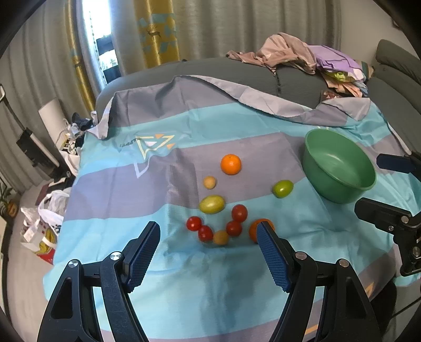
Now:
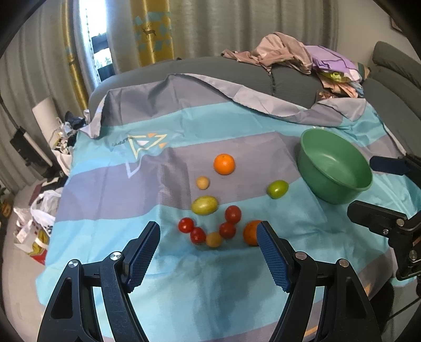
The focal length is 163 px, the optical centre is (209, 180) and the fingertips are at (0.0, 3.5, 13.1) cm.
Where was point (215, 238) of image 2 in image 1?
[222, 236]
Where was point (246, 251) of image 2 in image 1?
[252, 248]
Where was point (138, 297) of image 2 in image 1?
[146, 293]
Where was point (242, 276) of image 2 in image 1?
[249, 273]
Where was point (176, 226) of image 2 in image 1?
[184, 224]
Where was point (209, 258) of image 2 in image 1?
[216, 255]
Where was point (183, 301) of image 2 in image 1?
[191, 297]
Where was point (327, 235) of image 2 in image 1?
[331, 233]
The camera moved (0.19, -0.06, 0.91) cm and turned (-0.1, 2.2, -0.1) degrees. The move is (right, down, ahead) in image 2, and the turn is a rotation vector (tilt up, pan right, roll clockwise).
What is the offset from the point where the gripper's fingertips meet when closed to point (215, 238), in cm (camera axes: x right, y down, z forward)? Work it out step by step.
In image 1: (222, 236)
Lens distortion: small
Without the rotation = (222, 236) rotated by (0.1, -2.2, 0.1) degrees = (216, 236)
Parallax in y = 236 - 238 = -2 px, too small to triangulate
Depth ~ 24.0 cm
Right of the camera ~ 0.9 cm
Down from the camera ~ 9.0 cm
Offset = (right, down, depth) - fingertips = (0.9, 9.0, 24.0) - (0.0, 3.5, 13.1) = (0.9, 5.5, 10.9) cm
Between the fingers? no
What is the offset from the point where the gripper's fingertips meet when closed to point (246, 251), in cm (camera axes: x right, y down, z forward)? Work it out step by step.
In image 1: (252, 248)
Lens distortion: small
Without the rotation = (252, 248) rotated by (0.1, -2.2, 0.1) degrees = (245, 247)
Parallax in y = 247 - 251 = -4 px, too small to triangulate
Depth ~ 21.8 cm
Right of the camera ~ 5.4 cm
Down from the camera ~ 10.3 cm
Offset = (right, down, depth) - fingertips = (5.4, 10.3, 21.8) - (0.0, 3.5, 13.1) = (5.4, 6.8, 8.7) cm
Between the fingers? no
